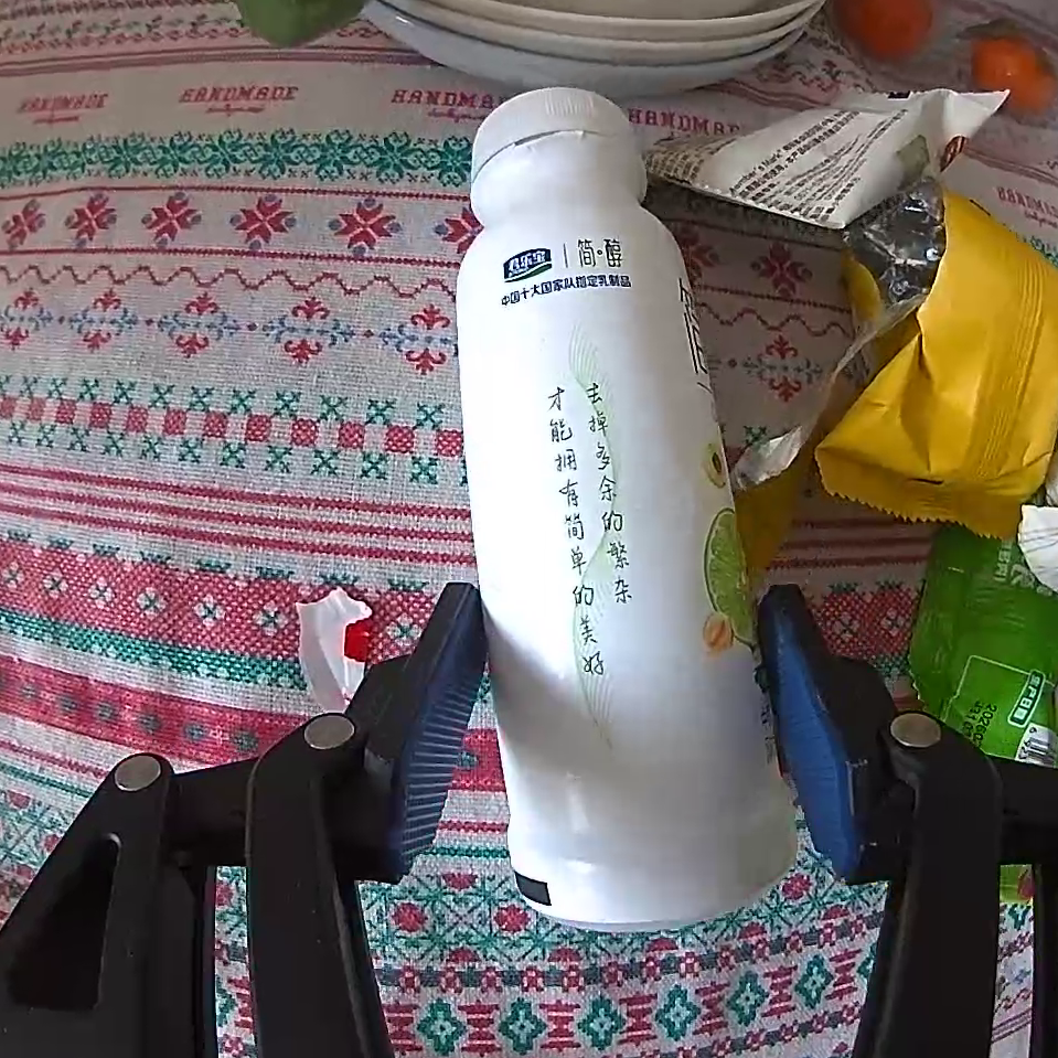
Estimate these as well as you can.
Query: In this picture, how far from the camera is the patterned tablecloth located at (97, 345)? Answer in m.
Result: 0.138
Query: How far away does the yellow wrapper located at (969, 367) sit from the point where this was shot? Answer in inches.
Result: 5.6
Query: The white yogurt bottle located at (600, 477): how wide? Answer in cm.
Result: 4.0
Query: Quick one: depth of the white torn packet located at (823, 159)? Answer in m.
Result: 0.153
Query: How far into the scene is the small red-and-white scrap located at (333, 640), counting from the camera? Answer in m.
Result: 0.133
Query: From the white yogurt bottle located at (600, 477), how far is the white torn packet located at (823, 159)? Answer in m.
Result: 0.103
